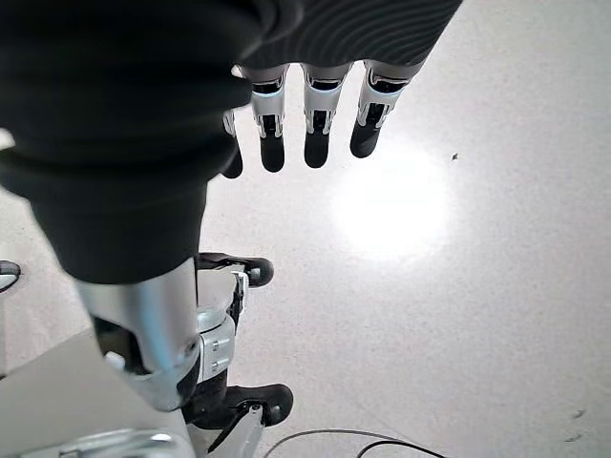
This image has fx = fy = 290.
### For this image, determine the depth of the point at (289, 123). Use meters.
Around 0.649 m

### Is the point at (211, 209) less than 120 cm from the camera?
Yes

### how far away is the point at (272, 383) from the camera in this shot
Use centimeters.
Around 60.9 cm

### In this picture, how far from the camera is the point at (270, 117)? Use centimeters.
Around 13.7 cm

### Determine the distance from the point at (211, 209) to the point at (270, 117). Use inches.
Around 21.0 in

